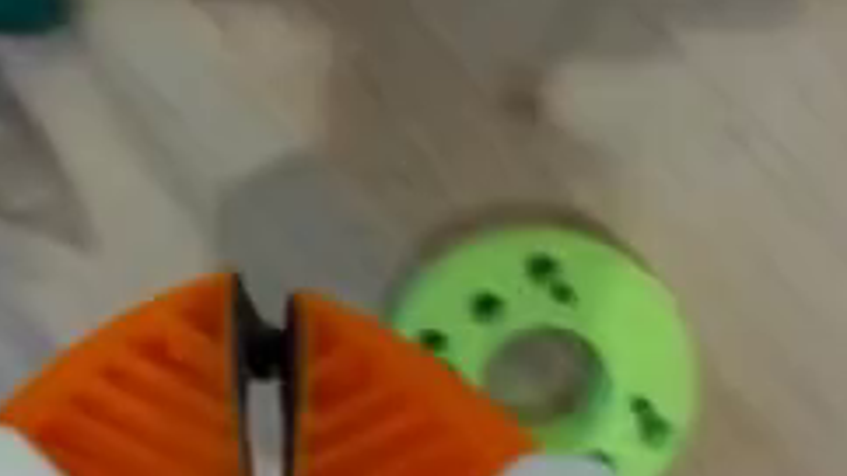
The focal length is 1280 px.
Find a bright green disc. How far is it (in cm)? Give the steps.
Pixel: (537, 292)
Opposite edges: (457, 247), (686, 431)
Size in the image = √((686 - 457)² + (431 - 247)²) = 294 px
Real size ≈ 8.7 cm
Depth = focal length × real size / size in the image = 1280 × 8.7 / 294 = 37.9 cm
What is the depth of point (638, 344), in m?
0.367
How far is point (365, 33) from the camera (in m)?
0.370
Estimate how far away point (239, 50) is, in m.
0.372
